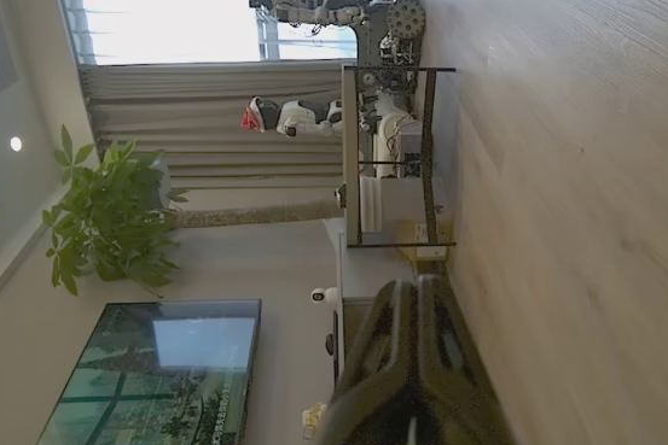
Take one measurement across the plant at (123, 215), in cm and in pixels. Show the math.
Physical size: about 73.6 cm
Endpoints: (50, 208), (170, 221)
Size in the image = sqrt((170 - 50)^2 + (221 - 208)^2) = 121 px
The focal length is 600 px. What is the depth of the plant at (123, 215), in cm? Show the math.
Distance from the camera = focal length * physical size / size in the image = 600 * 73.6 / 121 = 365.0 cm
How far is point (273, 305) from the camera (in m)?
3.097
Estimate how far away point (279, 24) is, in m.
3.724
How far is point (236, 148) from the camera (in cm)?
388.9
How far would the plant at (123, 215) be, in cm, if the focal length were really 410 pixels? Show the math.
Distance from the camera = focal length * physical size / size in the image = 410 * 73.6 / 121 = 249.4 cm
